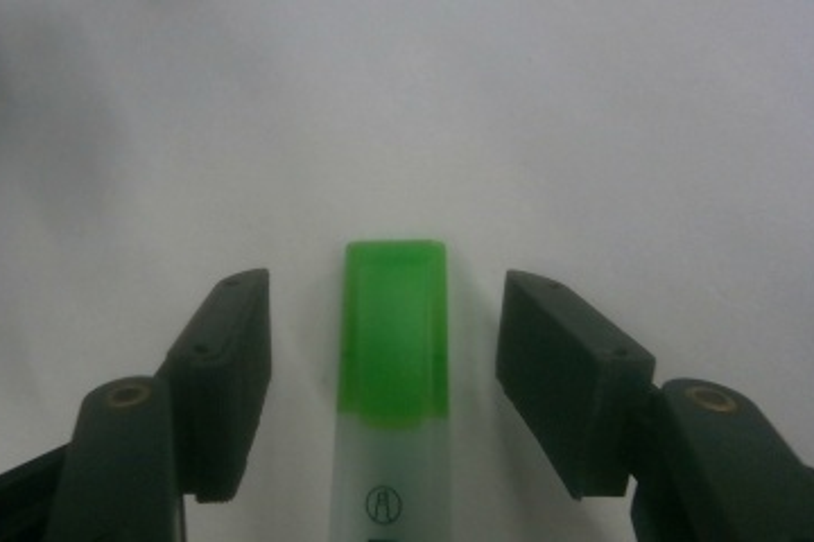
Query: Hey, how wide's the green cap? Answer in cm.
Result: 2.4
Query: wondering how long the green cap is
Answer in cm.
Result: 4.2
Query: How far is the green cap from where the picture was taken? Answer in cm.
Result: 10.9
